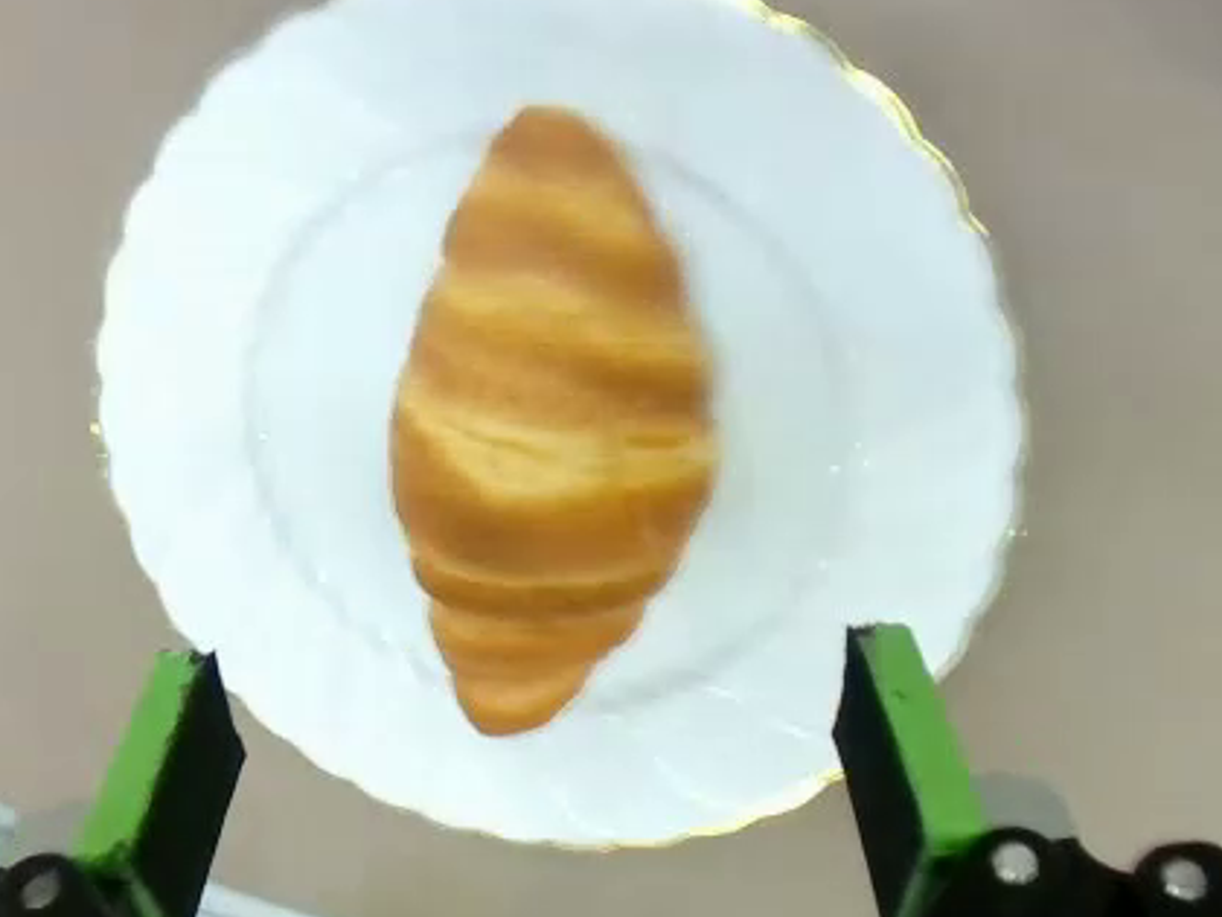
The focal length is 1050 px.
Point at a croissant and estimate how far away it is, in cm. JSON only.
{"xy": [551, 449], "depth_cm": 20.3}
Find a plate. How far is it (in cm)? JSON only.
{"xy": [274, 266], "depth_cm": 23.8}
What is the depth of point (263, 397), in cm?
25.1
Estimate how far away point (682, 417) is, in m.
0.21
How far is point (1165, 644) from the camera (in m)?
0.23
